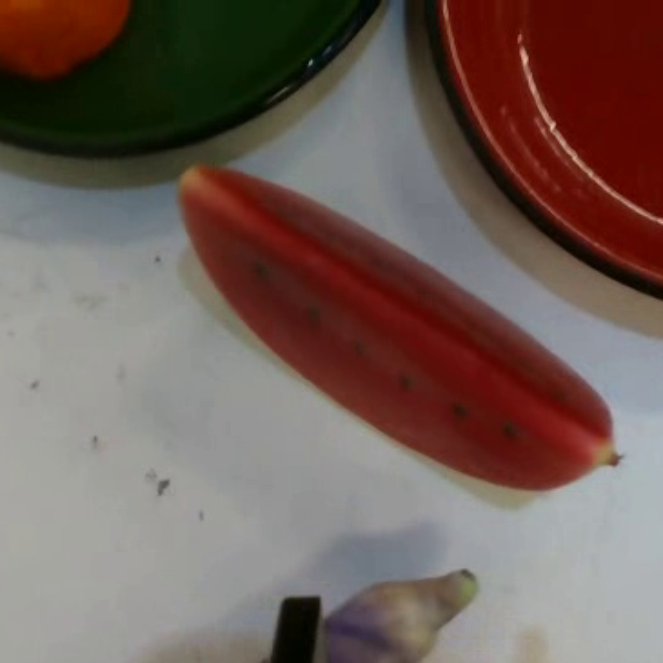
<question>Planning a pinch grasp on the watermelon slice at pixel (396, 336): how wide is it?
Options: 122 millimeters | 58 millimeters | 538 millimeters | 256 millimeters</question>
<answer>58 millimeters</answer>
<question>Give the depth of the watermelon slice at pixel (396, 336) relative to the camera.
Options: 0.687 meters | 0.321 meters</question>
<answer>0.321 meters</answer>
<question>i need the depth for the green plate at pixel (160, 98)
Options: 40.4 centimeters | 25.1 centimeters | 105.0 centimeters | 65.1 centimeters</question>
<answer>40.4 centimeters</answer>
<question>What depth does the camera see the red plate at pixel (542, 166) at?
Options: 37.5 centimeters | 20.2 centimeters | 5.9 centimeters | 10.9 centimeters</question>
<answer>37.5 centimeters</answer>
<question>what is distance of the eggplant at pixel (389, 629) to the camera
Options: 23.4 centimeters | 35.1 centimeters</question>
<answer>35.1 centimeters</answer>
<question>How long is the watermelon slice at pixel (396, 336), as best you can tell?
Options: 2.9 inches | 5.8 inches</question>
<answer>5.8 inches</answer>
